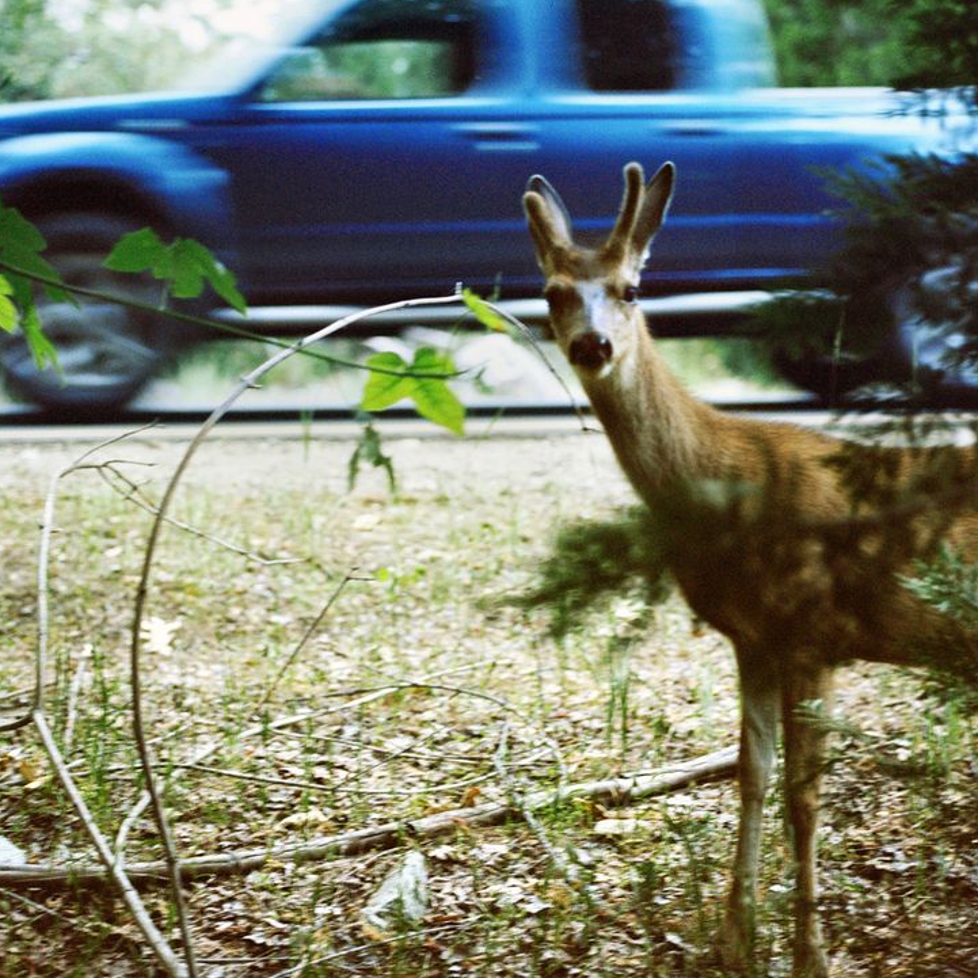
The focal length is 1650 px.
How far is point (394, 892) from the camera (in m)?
3.68
